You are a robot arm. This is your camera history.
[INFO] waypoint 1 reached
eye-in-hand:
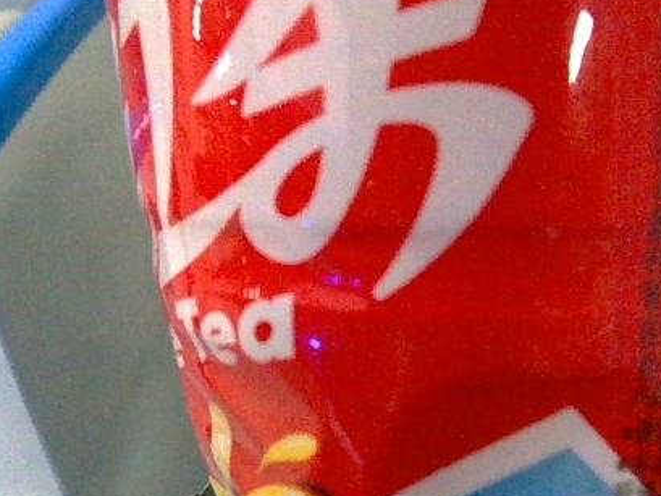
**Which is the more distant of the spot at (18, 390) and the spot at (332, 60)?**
spot at (18, 390)

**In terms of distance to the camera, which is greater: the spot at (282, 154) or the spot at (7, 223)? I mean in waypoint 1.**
spot at (7, 223)

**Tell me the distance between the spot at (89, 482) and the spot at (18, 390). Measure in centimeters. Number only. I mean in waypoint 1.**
10.3

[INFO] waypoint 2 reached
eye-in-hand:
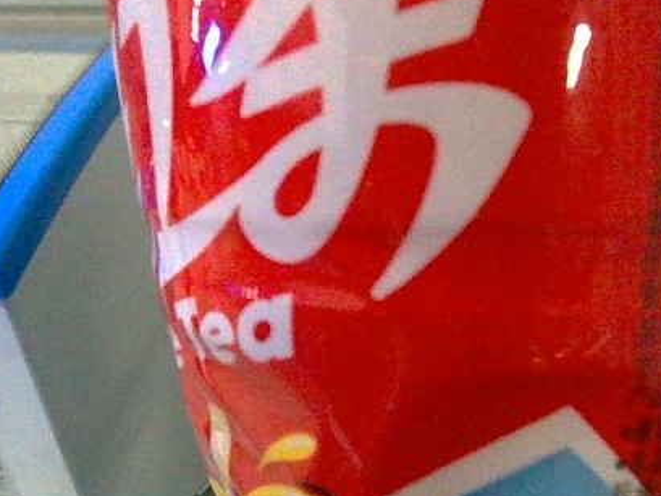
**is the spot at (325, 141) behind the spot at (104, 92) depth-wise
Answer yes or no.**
No

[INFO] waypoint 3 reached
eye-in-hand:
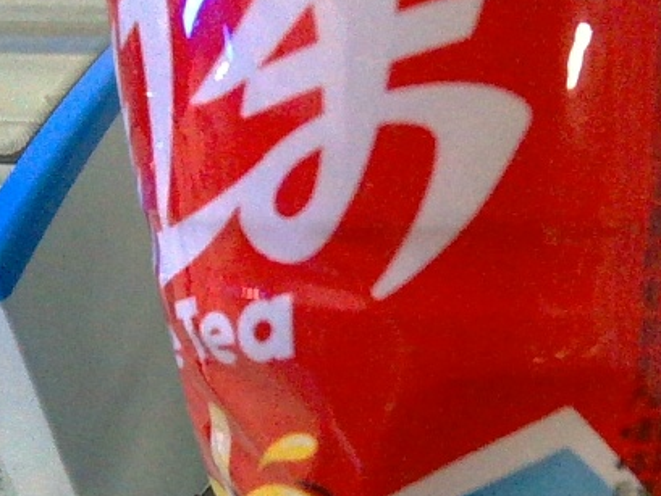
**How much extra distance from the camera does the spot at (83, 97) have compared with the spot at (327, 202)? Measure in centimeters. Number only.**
35.0

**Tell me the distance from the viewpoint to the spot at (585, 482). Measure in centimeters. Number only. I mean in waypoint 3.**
6.1

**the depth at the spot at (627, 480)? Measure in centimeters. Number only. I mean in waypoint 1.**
6.2

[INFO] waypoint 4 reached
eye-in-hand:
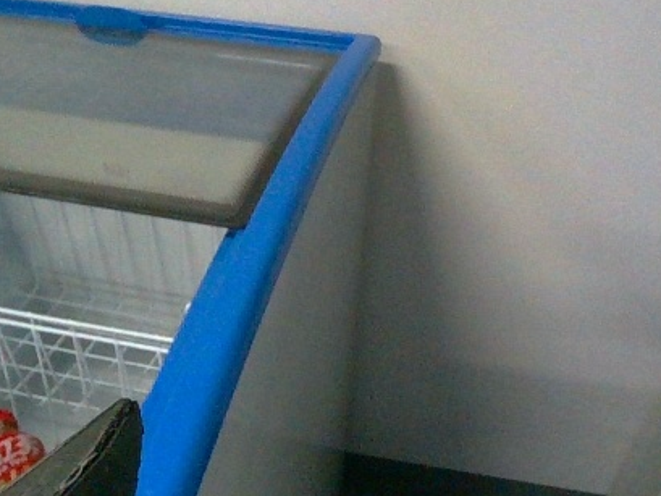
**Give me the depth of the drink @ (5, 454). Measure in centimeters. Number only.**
55.8

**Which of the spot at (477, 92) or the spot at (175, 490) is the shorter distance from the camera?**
spot at (175, 490)

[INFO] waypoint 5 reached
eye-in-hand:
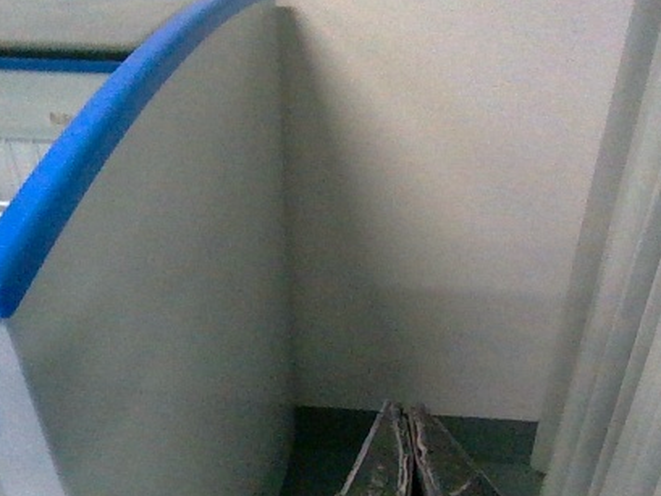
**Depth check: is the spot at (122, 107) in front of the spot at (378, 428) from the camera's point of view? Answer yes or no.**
No

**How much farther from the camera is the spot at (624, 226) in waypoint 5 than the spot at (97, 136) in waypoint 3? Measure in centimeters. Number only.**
24.9

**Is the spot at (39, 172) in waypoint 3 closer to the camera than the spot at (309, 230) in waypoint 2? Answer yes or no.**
No

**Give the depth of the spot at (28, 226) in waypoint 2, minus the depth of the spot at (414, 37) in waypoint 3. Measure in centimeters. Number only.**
28.1

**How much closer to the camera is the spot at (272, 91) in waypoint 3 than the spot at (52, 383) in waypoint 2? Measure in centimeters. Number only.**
30.6

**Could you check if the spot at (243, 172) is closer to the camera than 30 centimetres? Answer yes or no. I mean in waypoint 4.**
No

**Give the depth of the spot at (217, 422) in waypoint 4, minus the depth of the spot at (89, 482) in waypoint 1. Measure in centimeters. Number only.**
-11.5

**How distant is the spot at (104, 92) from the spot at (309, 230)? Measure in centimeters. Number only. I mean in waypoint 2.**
40.0

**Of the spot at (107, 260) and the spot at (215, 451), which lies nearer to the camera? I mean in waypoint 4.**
spot at (215, 451)

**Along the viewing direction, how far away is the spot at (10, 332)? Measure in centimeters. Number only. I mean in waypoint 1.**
32.4

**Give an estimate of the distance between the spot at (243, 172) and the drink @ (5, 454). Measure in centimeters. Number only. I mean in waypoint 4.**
34.3

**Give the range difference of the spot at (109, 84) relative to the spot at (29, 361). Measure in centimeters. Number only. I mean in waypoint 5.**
8.6

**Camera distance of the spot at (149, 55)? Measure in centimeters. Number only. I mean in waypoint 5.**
45.4

